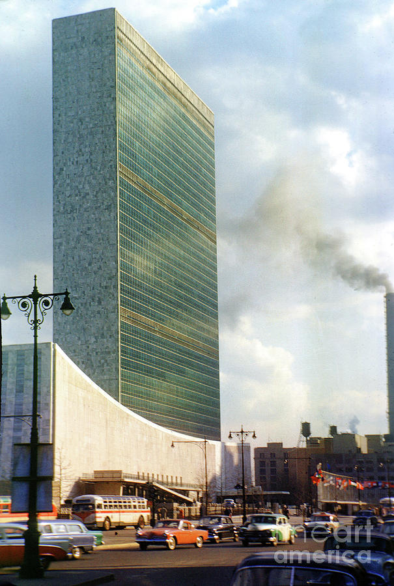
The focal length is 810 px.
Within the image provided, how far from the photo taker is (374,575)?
17.4m

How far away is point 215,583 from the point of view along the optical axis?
23.9 metres

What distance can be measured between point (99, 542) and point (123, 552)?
147 centimetres

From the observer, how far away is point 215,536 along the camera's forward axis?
50969mm

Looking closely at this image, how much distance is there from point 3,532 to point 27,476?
241 inches

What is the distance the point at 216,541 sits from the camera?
168 ft

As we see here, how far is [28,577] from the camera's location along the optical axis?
25.9 metres

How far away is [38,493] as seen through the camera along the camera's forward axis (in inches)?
1078

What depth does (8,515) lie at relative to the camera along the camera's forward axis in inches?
1855

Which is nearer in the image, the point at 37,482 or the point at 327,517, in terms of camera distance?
the point at 37,482

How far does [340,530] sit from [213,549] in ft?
64.4

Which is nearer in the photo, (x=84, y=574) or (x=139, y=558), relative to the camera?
(x=84, y=574)

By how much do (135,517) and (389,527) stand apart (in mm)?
47632

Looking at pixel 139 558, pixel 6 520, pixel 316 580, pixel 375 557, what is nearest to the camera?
pixel 316 580

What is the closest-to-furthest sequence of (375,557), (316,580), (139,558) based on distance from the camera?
(316,580)
(375,557)
(139,558)

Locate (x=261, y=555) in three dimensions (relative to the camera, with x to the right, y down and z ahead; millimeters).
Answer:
(978, 3978, 12297)

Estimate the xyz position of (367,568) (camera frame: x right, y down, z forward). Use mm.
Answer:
(3902, 6308, 18531)

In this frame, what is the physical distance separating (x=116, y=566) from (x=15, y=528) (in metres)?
4.41

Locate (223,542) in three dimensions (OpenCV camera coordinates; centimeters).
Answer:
(175, 1628, 5297)

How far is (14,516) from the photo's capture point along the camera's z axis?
156 feet

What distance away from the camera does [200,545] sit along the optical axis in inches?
1795

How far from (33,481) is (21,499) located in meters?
0.74

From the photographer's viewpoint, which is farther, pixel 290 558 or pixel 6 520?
pixel 6 520
